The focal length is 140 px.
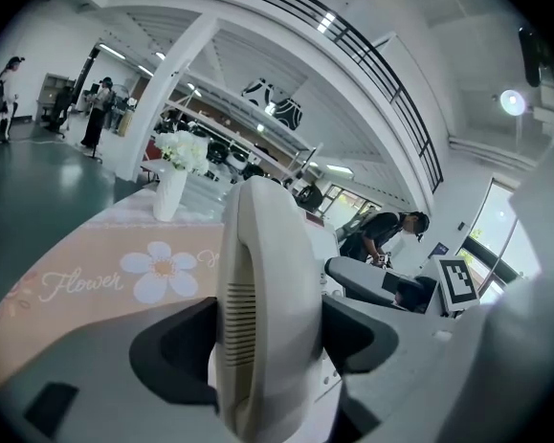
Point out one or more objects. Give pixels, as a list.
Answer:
- handset (269,313)

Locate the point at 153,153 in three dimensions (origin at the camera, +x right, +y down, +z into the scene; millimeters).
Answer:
(-1720, -972, 1532)

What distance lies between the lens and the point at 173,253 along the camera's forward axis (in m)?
0.311

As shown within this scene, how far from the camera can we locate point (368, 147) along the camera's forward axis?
2466mm

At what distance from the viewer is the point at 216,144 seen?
162.2cm

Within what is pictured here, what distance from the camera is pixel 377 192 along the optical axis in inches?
156.48

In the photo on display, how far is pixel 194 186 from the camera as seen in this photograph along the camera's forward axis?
1.733 meters

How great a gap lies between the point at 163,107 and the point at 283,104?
146.2cm

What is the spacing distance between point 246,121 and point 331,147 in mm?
3892

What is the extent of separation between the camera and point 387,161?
1.995 m

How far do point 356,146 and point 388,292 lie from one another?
3.546 meters

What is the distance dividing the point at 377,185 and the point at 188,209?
4.671 meters

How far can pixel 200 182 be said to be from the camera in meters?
1.966

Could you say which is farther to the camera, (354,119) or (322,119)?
(322,119)

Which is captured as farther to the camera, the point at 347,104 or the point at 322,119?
the point at 322,119

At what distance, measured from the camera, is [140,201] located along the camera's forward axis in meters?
0.364

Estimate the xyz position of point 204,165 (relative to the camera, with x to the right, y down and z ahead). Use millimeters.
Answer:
(-186, -147, 334)

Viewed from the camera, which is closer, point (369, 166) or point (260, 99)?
point (260, 99)
